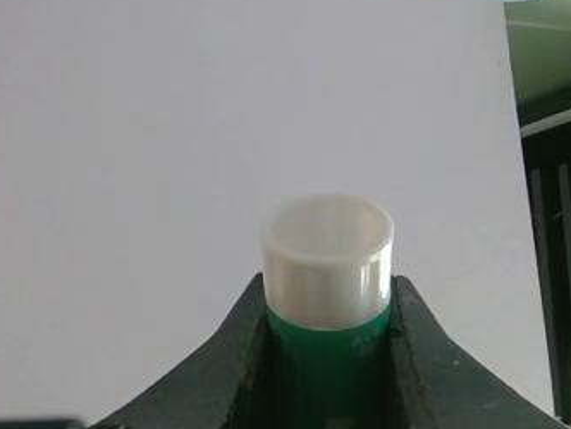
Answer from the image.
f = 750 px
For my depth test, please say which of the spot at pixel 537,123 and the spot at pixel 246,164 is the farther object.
the spot at pixel 537,123
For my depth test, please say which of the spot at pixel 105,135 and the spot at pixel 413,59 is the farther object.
the spot at pixel 413,59
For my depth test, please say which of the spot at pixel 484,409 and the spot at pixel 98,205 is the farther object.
the spot at pixel 98,205
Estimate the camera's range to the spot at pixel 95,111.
79.4 centimetres
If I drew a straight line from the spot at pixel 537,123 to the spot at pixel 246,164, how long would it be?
187.4 centimetres
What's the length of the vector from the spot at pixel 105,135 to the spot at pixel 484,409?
74.8 centimetres
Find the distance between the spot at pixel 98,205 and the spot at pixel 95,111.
10.1 centimetres
